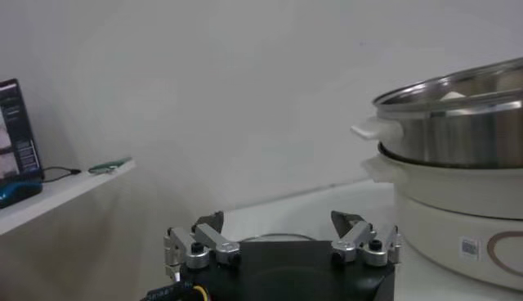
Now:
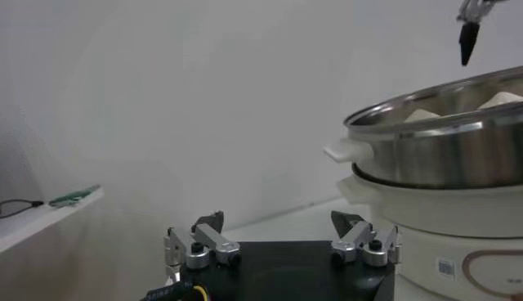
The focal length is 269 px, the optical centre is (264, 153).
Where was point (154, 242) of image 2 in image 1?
[180, 213]
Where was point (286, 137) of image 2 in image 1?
[311, 118]
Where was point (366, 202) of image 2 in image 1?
[392, 181]
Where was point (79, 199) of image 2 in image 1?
[115, 167]
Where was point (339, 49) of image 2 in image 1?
[371, 29]
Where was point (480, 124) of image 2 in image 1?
[518, 104]
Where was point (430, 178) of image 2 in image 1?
[460, 158]
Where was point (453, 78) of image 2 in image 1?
[490, 61]
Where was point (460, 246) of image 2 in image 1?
[486, 227]
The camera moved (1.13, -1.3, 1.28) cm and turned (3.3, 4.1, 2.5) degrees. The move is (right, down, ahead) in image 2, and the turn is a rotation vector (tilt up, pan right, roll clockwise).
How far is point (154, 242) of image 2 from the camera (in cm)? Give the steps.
In image 1: (180, 213)
Lens distortion: small
Without the rotation = (180, 213) rotated by (-3.3, -4.1, -2.5) degrees = (160, 235)
Parallax in y = 235 - 242 = -7 px, too small to triangulate
Depth ≈ 71.4 cm
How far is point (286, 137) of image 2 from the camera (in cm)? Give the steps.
In image 1: (311, 118)
Lens distortion: small
Without the rotation = (311, 118) rotated by (-3.3, -4.1, -2.5) degrees = (290, 132)
Parallax in y = 132 - 137 = -5 px, too small to triangulate
Depth ≈ 66.7 cm
